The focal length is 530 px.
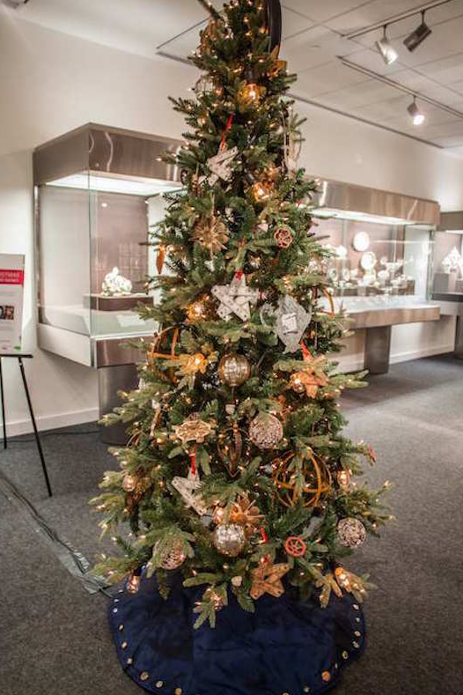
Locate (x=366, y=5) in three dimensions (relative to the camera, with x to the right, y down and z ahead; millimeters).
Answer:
(869, -2196, 3326)

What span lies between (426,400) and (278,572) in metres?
4.00

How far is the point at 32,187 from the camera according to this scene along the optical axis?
3844 mm

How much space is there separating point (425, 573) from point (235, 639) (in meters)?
1.02

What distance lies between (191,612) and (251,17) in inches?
78.4

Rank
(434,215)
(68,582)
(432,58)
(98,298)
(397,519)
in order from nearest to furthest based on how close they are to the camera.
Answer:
(68,582) → (397,519) → (98,298) → (432,58) → (434,215)

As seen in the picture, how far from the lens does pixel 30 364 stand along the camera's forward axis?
403cm

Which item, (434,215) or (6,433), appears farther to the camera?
(434,215)

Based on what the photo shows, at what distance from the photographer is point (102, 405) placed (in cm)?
391

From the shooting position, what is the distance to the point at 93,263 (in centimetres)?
341

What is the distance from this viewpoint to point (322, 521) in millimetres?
1828

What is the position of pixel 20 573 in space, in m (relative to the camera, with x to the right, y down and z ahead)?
(-0.89, 0.95, 2.30)

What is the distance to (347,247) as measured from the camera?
5.92 metres

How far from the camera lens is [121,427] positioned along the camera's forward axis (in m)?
3.87

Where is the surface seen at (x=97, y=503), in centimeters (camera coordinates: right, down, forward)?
(-70, 81, 281)

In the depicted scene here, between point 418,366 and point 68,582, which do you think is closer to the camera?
point 68,582

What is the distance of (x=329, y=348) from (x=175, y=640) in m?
1.10

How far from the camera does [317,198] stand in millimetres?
4882

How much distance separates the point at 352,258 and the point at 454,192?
2.92 metres

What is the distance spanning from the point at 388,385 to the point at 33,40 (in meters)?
4.64

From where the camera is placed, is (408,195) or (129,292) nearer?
(129,292)

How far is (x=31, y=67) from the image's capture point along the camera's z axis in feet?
12.2

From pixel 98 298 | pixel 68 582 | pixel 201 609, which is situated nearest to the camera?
pixel 201 609
